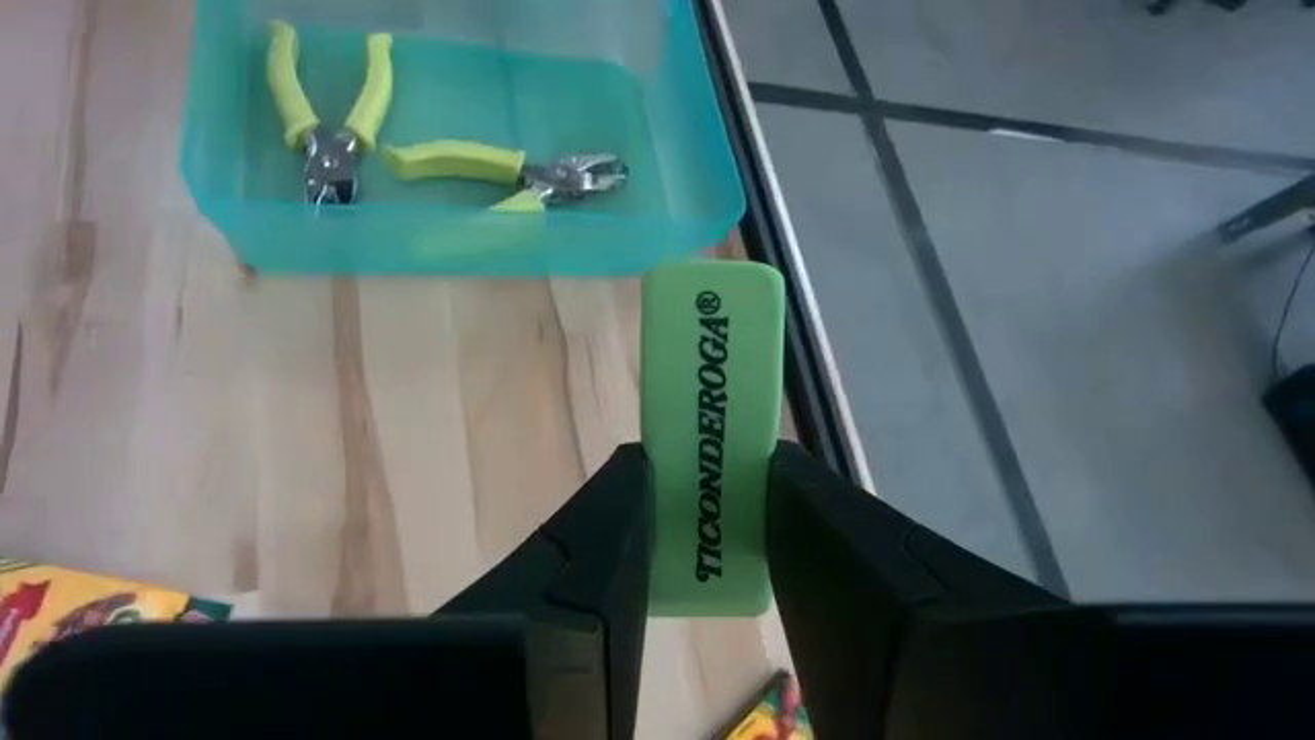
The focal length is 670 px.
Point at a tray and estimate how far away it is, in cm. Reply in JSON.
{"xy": [247, 214], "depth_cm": 27.0}
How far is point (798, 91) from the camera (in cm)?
186.0
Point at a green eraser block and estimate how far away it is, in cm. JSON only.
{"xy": [711, 442], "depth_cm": 10.0}
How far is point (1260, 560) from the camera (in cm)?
174.2
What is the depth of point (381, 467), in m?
0.303
